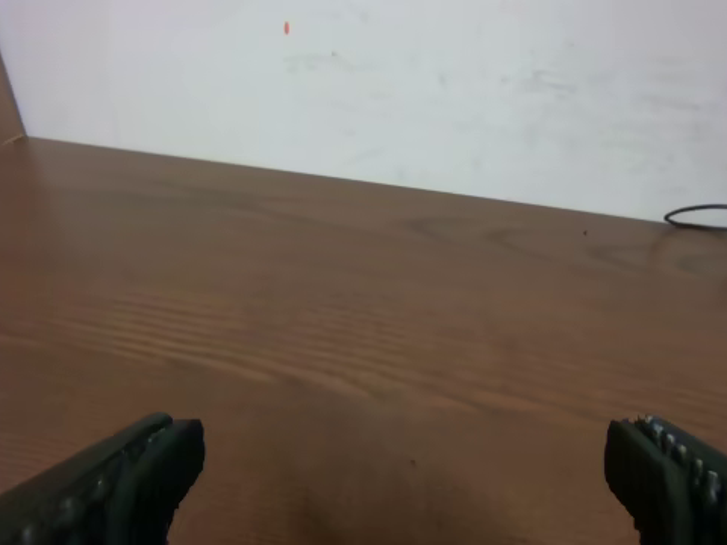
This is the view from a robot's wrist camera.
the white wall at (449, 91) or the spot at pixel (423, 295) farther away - The white wall at (449, 91)
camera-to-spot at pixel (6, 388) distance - 318 mm
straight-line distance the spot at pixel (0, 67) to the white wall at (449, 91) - 545 mm
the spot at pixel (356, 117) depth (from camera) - 591 mm
